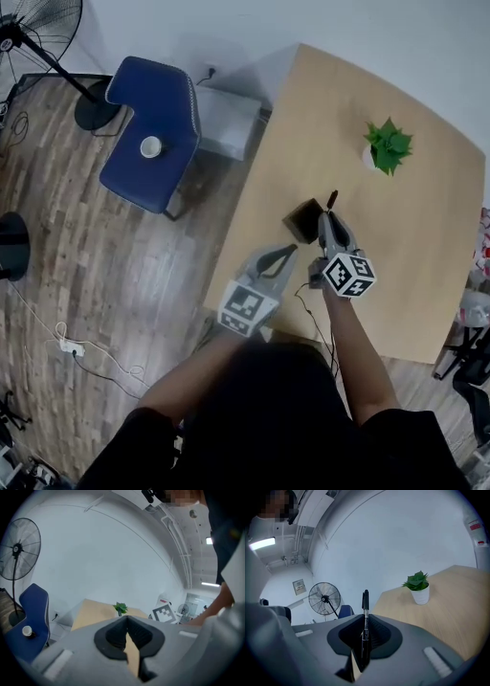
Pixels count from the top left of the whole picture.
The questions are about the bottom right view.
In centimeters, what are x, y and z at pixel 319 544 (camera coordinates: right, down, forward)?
(-137.3, -124.3, 118.8)

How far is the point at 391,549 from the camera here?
557mm

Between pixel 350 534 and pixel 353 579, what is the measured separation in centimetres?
74.2

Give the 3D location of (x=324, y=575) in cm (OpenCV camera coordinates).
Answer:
(-119.1, -29.7, 141.2)

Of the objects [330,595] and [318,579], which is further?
[318,579]

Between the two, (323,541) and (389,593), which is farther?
(323,541)

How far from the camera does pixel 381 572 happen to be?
2.304 feet

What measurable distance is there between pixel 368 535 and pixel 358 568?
478mm

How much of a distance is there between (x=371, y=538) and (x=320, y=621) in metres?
3.004

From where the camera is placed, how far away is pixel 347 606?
26.84 inches

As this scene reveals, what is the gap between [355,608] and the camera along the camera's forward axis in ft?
3.767

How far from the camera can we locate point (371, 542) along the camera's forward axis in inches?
24.68

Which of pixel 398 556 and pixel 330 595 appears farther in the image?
pixel 330 595

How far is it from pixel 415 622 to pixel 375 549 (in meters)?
0.775

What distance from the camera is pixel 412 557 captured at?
48.1 centimetres

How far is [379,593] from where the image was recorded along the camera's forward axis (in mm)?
799

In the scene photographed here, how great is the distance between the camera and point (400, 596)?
1.421 ft
